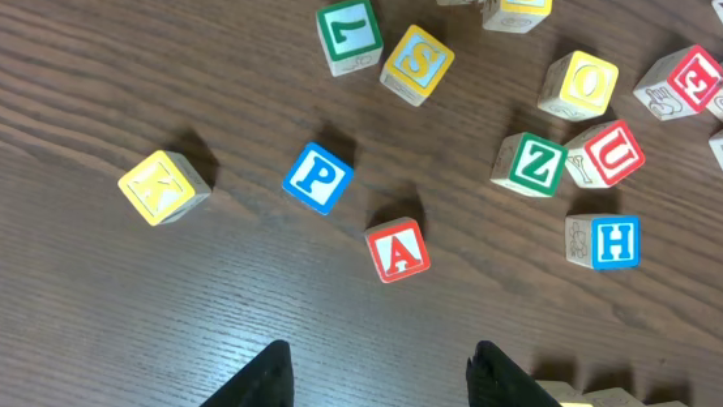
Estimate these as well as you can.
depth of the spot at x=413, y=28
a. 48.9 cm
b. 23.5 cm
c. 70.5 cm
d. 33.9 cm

b

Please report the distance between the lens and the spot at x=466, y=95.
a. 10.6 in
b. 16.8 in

a

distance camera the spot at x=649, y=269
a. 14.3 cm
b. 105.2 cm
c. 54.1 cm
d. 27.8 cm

d

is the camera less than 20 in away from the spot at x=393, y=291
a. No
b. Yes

b

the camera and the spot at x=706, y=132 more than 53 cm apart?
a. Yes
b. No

b

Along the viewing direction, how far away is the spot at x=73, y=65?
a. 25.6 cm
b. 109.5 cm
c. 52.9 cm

a

